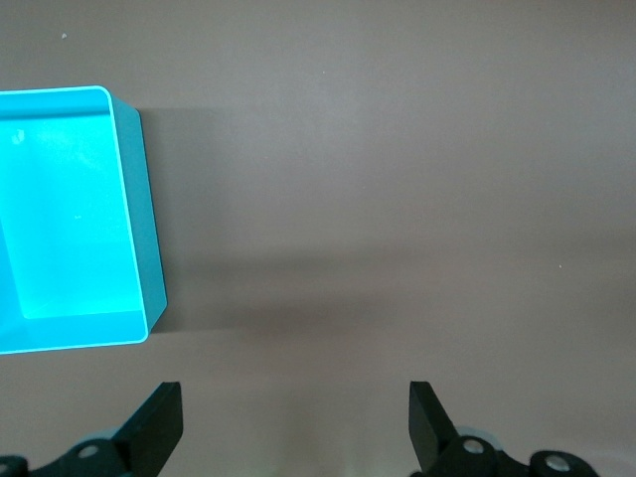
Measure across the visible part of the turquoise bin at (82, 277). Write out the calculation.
Physical size ≈ 32.8 cm
Opposite edges: (82, 86), (82, 347)
Size in the image = 347 - 86 = 261 px
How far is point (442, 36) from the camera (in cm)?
53.6
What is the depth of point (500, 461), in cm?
10.0
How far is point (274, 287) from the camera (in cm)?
59.8
